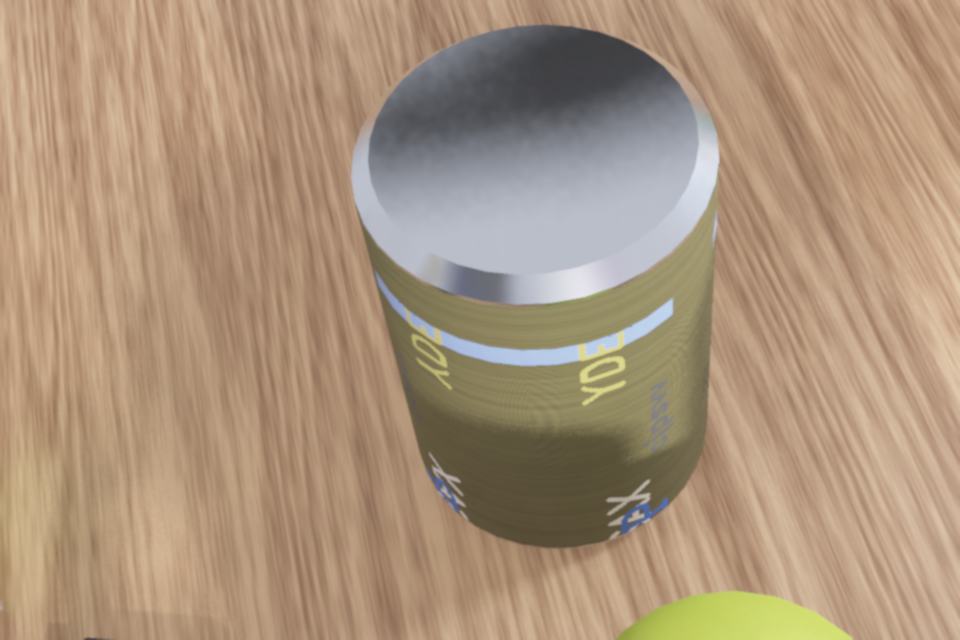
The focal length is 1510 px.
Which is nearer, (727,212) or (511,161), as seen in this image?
(511,161)

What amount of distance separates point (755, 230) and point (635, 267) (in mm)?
145

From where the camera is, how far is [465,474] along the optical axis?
1.146ft

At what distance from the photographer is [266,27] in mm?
487

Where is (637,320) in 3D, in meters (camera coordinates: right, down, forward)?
(0.031, 0.000, 0.296)

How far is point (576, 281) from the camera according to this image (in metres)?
0.282

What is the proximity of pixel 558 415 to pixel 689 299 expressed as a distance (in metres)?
0.037

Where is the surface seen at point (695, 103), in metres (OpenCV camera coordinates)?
(0.043, -0.044, 0.304)

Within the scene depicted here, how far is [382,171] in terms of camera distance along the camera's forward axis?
0.300 metres

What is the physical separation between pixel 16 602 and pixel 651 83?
204 mm

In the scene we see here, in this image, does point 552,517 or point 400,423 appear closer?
point 552,517

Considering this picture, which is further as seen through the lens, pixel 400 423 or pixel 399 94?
pixel 400 423

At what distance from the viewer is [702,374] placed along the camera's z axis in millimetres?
343

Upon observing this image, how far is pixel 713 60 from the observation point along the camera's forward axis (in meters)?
0.459

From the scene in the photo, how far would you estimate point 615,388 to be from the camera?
1.022ft

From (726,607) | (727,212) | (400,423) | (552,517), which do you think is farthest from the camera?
(727,212)

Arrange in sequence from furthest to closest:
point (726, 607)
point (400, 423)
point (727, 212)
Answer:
point (727, 212) > point (400, 423) > point (726, 607)

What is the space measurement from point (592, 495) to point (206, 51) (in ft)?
0.718

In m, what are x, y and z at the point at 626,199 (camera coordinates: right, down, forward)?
(0.028, -0.023, 0.290)

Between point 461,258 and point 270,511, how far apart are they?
126mm

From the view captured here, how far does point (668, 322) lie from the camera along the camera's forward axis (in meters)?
0.305

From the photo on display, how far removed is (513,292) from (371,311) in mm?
140

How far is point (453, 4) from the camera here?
0.484 meters
